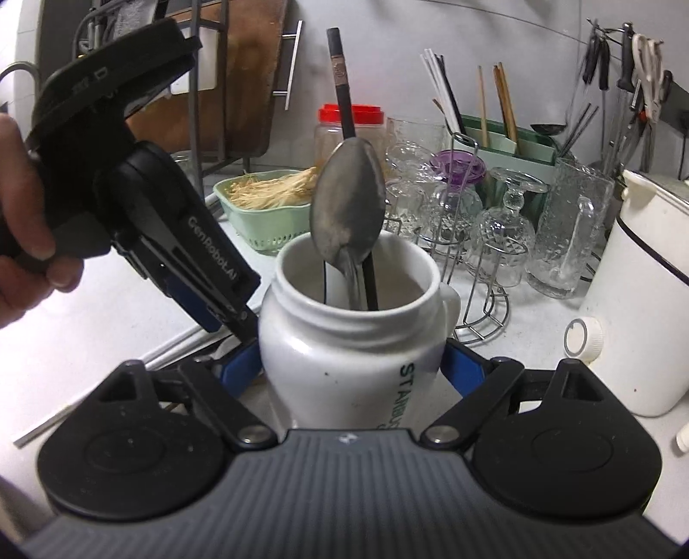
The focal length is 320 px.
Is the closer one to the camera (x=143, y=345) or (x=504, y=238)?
(x=143, y=345)

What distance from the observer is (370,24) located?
1.258ft

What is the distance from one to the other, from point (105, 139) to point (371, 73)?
1.414ft

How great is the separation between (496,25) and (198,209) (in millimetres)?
493

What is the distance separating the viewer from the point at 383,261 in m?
0.13

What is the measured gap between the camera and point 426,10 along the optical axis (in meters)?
0.35

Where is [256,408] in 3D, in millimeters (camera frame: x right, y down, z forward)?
(-61, 95, 189)

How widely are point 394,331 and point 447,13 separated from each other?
19.35 inches

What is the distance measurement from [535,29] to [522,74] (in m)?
0.09

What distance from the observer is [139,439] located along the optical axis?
0.150 feet

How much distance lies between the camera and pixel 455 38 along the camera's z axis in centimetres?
36.8

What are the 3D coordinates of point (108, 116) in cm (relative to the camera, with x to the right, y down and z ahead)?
(-10.1, -6.2, 9.5)

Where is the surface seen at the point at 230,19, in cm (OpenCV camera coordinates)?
(-19.9, -41.3, 38.8)

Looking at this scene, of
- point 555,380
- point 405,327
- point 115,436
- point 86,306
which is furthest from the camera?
point 86,306

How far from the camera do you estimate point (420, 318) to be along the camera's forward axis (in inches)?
3.80

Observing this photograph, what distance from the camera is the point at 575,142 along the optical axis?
0.37m

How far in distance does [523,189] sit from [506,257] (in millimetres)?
69

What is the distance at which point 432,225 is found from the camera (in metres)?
0.31

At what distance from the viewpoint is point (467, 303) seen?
0.31 meters

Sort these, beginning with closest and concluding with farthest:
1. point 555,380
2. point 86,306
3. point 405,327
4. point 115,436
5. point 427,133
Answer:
point 115,436
point 555,380
point 405,327
point 86,306
point 427,133

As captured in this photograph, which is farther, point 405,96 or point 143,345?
point 405,96

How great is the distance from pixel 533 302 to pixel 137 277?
1.499 ft

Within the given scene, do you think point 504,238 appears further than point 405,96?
No
